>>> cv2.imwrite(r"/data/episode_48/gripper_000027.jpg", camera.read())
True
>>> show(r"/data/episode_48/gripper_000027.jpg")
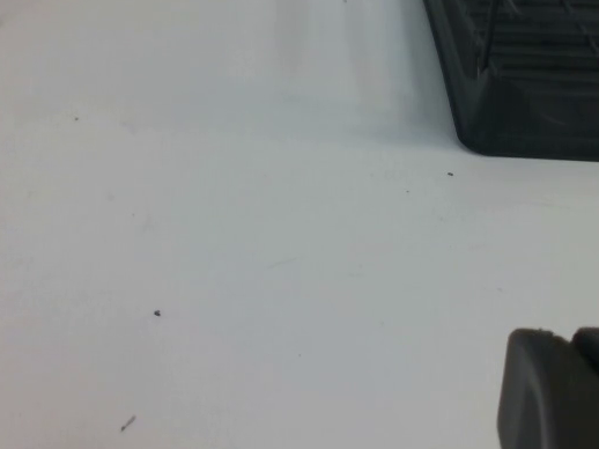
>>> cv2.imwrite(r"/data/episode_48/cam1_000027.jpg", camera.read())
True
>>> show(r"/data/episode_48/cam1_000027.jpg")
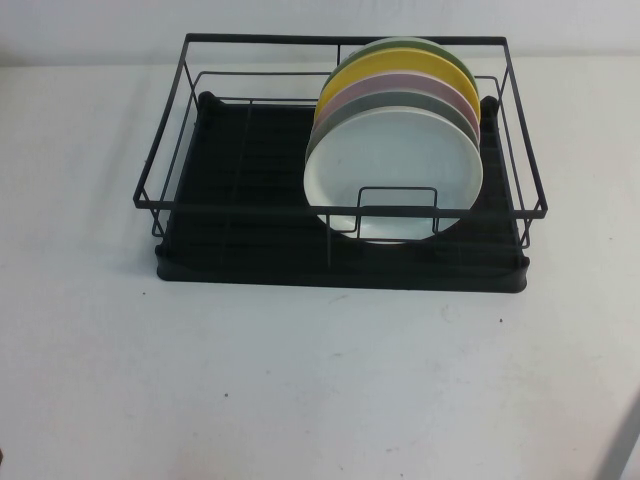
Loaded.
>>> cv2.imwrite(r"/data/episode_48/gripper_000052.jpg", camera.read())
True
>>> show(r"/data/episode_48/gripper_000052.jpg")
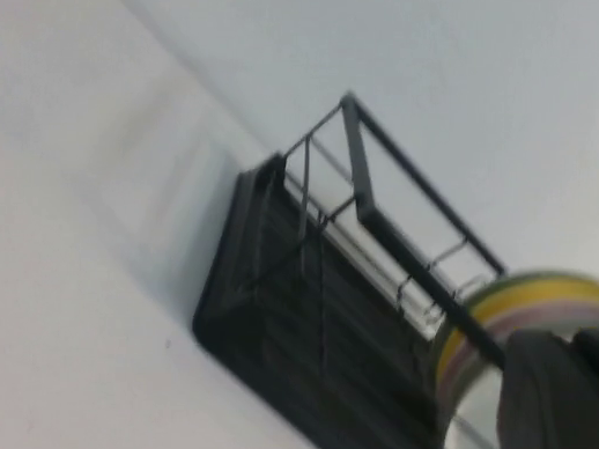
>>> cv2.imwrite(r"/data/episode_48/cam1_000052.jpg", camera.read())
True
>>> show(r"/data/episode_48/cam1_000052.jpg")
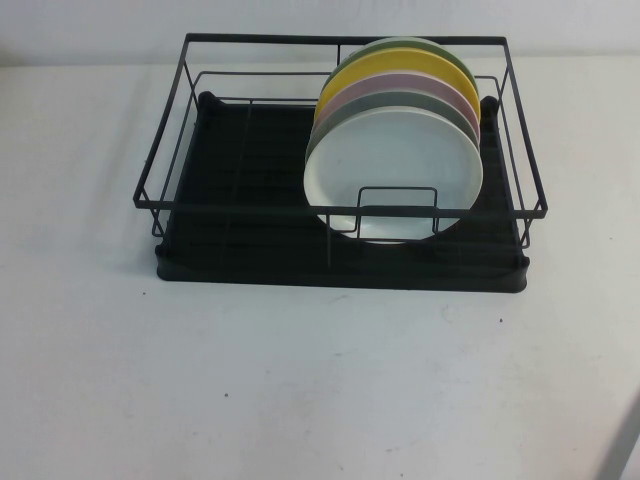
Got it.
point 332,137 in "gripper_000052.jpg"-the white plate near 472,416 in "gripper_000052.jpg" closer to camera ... The white plate near 472,416 in "gripper_000052.jpg".
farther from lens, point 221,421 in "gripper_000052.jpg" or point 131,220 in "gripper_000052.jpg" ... Point 131,220 in "gripper_000052.jpg".
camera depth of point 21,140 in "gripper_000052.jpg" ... 43.2cm.
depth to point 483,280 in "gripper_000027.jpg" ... 31.9cm.
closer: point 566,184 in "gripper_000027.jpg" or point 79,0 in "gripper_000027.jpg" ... Point 566,184 in "gripper_000027.jpg".
